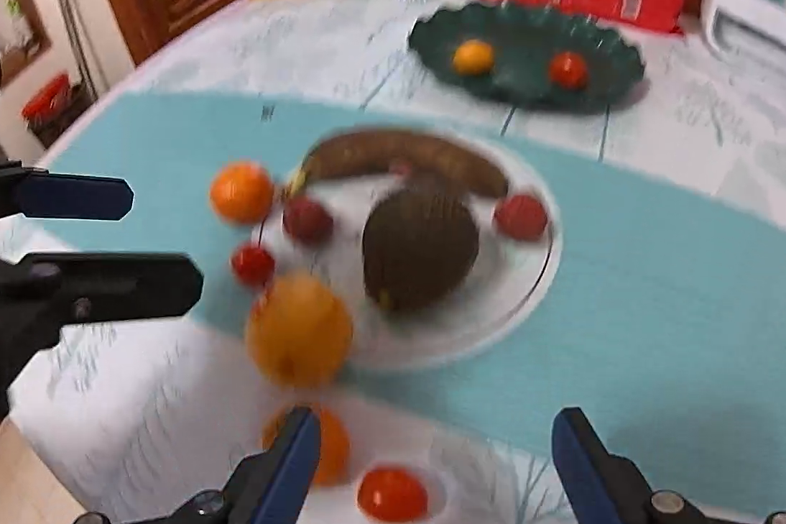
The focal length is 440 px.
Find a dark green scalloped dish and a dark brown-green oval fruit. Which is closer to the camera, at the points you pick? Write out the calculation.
Dark green scalloped dish: at (524, 36), depth: about 42.0 cm
Dark brown-green oval fruit: at (420, 234), depth: about 20.8 cm
Depths: 20.8 < 42.0
Answer: dark brown-green oval fruit
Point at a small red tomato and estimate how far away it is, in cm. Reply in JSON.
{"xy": [568, 68], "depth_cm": 34.1}
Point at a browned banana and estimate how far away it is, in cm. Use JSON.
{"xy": [356, 153], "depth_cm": 28.3}
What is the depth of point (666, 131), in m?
0.333
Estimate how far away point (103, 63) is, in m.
1.089
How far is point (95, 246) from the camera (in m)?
0.289
